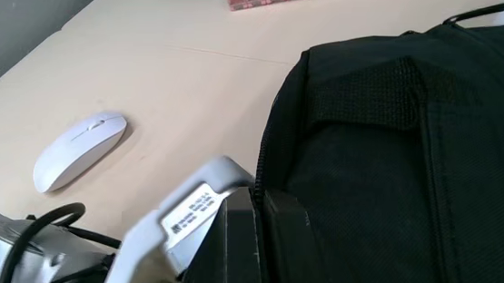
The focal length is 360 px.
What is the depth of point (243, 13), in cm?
42.9
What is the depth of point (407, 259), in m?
0.095
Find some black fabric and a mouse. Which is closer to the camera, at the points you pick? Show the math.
Black fabric: pixel (390, 133), depth ≈ 12.2 cm
Mouse: pixel (83, 145), depth ≈ 35.3 cm
Comparison: 12.2 < 35.3
Closer: black fabric
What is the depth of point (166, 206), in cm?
13.3
